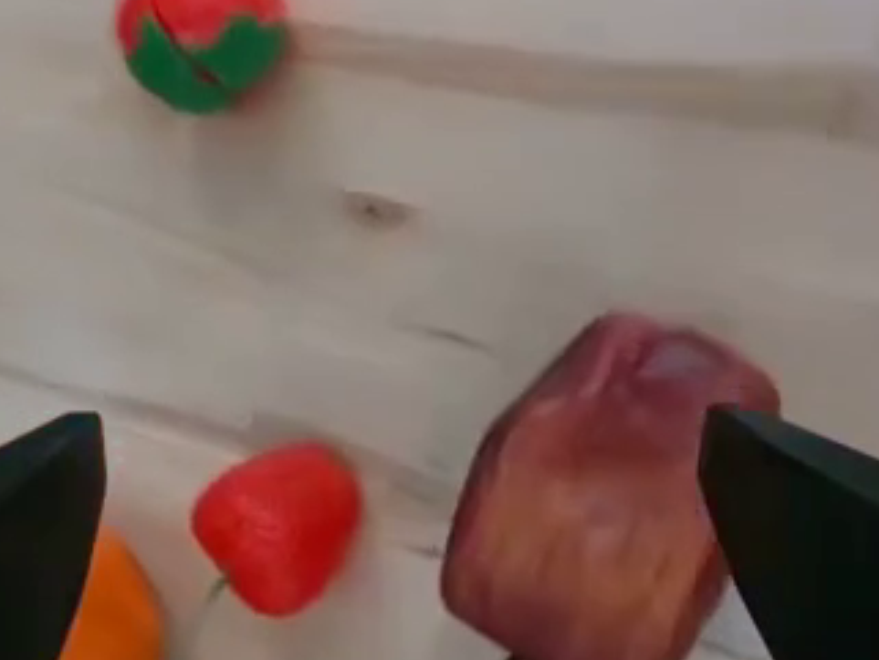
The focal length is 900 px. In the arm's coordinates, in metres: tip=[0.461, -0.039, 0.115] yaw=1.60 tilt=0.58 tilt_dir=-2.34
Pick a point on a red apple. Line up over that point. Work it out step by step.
Red apple: at (584, 573)
Spot straight below the gripper: (547, 418)
Offset right in the picture ≈ 0.008 m
Offset up in the picture ≈ -0.027 m
Picture right, in the arm's axes = (cos(yaw), sin(yaw)) = (cos(1.60), sin(1.60)) = (-0.029, 1.000)
Picture up, in the arm's axes = (-sin(yaw), cos(yaw)) = (-1.000, -0.029)
Move = offset right × picture right + offset up × picture up = 0.008 × (-0.029, 1.000) + (-0.027) × (-1.000, -0.029) = (0.027, 0.009) m
New position = tip + move = (0.461, -0.039) + (0.027, 0.009) = (0.488, -0.030) m
Length of the move = √(0.027² + 0.009²) = 0.028 m
Lined up to begin with (within 0.02 m)? 0.028 ≥ 0.02, so no
